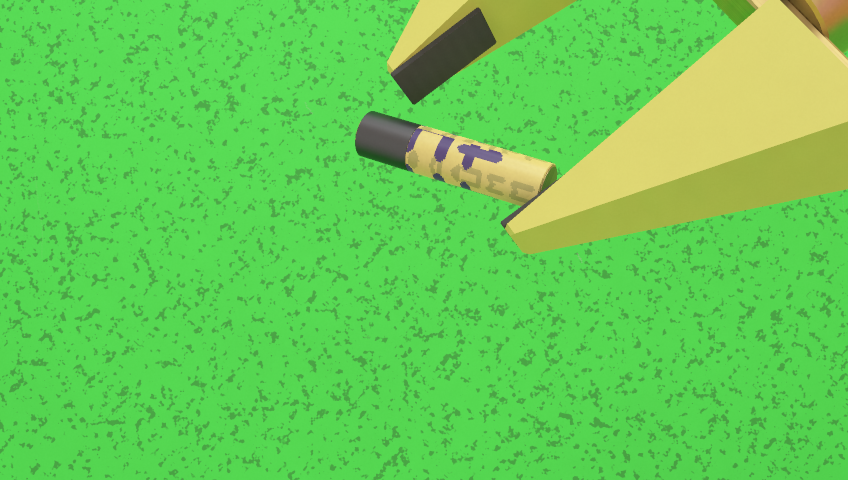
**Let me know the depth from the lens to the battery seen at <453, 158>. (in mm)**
217 mm

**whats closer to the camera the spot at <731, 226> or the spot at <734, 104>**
the spot at <734, 104>

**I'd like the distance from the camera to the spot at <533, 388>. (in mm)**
417 mm

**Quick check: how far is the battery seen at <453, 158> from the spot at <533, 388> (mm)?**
218 mm

